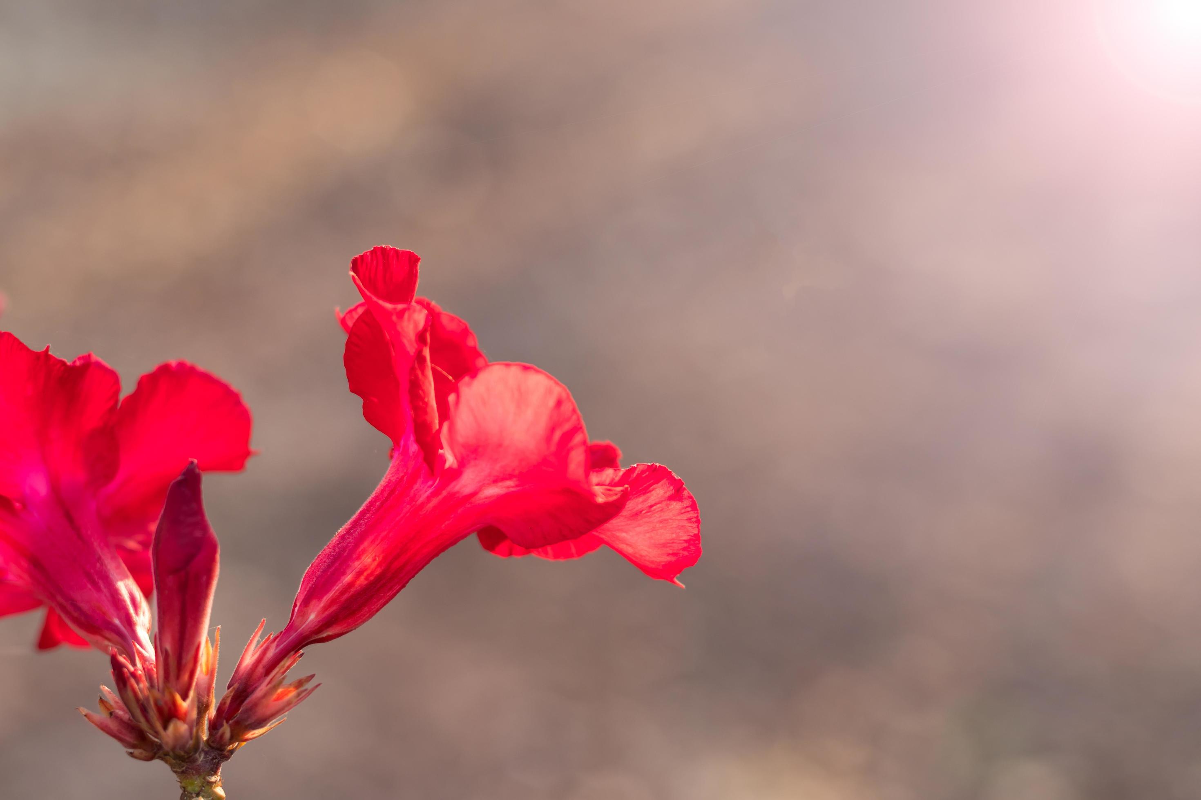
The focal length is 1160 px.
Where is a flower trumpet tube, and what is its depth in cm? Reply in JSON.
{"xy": [454, 481], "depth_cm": 12.5}
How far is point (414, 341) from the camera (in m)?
0.121
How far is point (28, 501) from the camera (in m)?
0.125
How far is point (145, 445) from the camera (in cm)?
13.4
